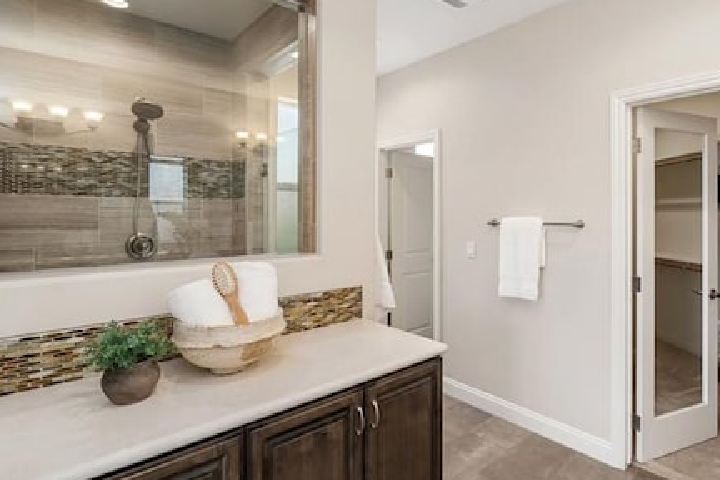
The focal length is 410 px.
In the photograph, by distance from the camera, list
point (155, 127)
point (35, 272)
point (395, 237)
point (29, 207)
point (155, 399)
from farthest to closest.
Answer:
point (395, 237) → point (155, 127) → point (29, 207) → point (35, 272) → point (155, 399)

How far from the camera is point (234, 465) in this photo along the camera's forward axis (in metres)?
1.20

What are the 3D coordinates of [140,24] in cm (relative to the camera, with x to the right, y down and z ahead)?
(-114, -116, 228)

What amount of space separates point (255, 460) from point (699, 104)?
4.06 m

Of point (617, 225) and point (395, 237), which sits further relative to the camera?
point (395, 237)

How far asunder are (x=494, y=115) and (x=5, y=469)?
9.71 ft

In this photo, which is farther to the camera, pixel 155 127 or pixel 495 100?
pixel 495 100

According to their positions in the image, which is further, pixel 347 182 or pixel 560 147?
pixel 560 147

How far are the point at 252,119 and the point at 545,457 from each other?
8.77 ft

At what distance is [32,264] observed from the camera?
5.44ft

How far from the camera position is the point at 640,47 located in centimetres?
204

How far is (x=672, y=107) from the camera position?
9.18 feet

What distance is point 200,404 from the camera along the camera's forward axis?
1273 millimetres

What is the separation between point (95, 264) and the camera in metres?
1.79

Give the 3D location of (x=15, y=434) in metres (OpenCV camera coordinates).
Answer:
(-0.83, 0.47, 1.16)

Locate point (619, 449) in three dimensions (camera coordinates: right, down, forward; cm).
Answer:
(153, 121, 225)

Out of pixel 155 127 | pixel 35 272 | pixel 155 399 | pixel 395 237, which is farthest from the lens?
pixel 395 237

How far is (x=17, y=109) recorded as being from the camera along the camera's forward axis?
6.01 feet

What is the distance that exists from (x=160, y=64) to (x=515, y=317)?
2756 mm

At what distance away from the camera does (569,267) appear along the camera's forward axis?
247 centimetres

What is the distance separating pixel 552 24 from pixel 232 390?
277cm

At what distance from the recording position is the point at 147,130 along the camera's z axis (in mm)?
2303

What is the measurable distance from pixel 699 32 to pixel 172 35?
2.81m
